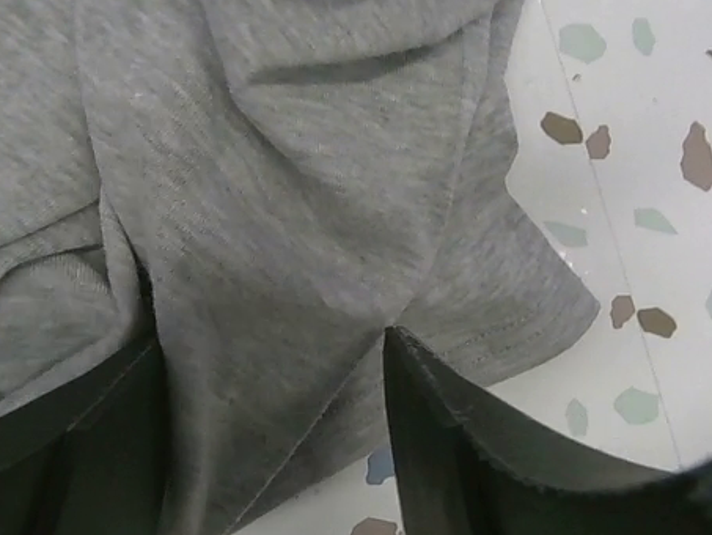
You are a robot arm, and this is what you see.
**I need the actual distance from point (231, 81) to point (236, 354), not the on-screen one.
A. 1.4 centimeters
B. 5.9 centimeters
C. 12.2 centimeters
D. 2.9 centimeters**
B.

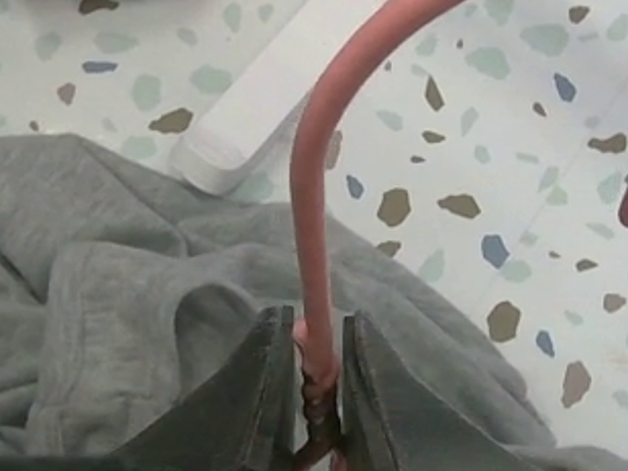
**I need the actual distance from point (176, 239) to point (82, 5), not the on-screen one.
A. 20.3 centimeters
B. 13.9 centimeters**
B.

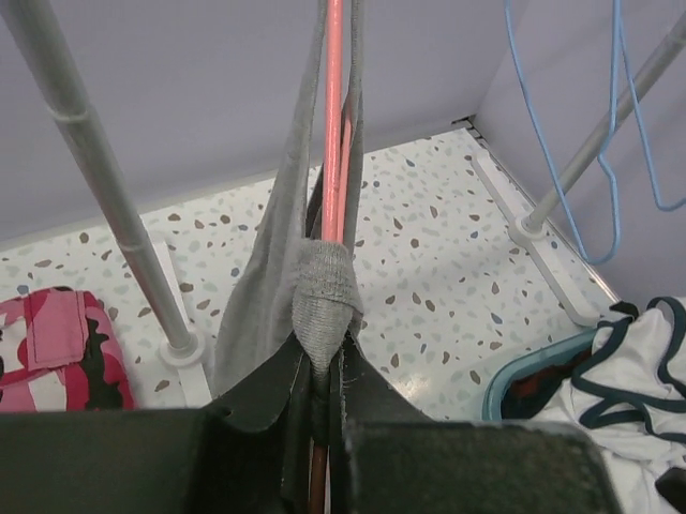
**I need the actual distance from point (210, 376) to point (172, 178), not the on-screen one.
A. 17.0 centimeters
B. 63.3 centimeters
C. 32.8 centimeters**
C.

